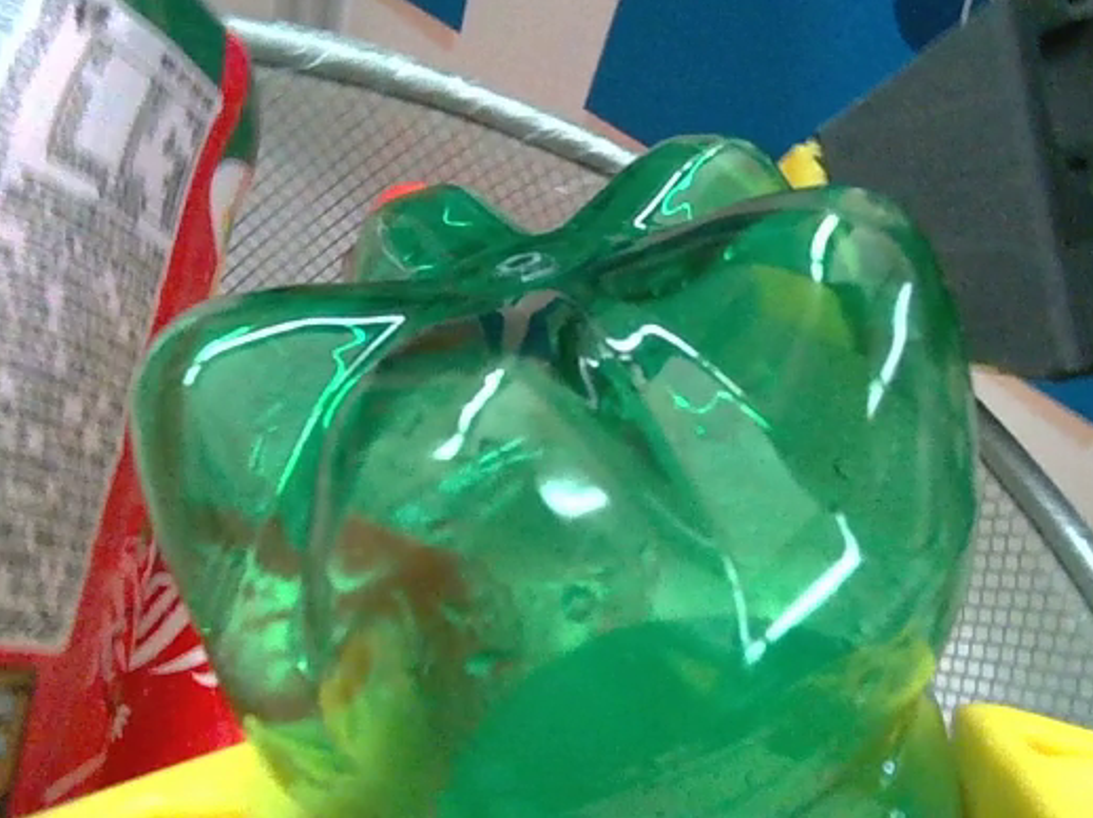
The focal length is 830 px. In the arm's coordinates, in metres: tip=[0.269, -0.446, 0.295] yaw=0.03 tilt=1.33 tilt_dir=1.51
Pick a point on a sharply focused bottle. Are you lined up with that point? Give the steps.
Sharply focused bottle: at (564, 532)
Going straight down, the gripper lands at: (679, 750)
Gap right in the picture ≈ -0.023 m
Gap up in the picture ≈ -0.008 m (measured in the arm's xy plane; from this camera angle, the point appears above the landing spot)
Picture right, in the arm's axes = (cos(yaw), sin(yaw)) = (cos(0.03), sin(0.03)) = (1.000, 0.030)
Picture up, in the arm's axes = (-sin(yaw), cos(yaw)) = (-0.030, 1.000)
Move = gap right × picture right + gap up × picture up = -0.023 × (1.000, 0.030) + (-0.008) × (-0.030, 1.000) = (-0.023, -0.009) m
Target = tip + move = (0.269, -0.446) + (-0.023, -0.009) = (0.246, -0.455) m
Distance to move = √((-0.023)² + (-0.009)²) = 0.025 m
Lined up (within 0.02 m)? 0.025 ≥ 0.02, so no
